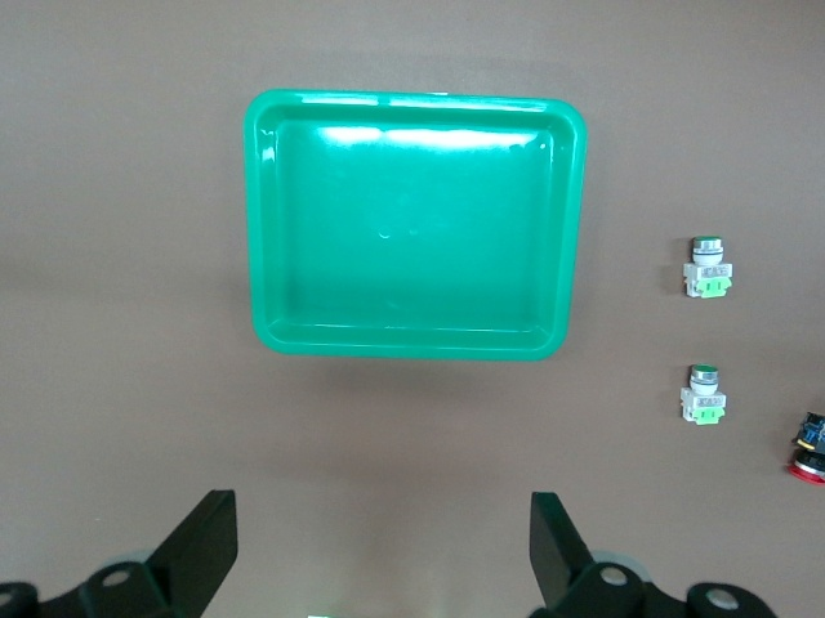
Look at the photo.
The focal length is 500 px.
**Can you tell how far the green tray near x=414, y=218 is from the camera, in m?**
0.525 metres.

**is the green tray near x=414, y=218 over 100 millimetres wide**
Yes.

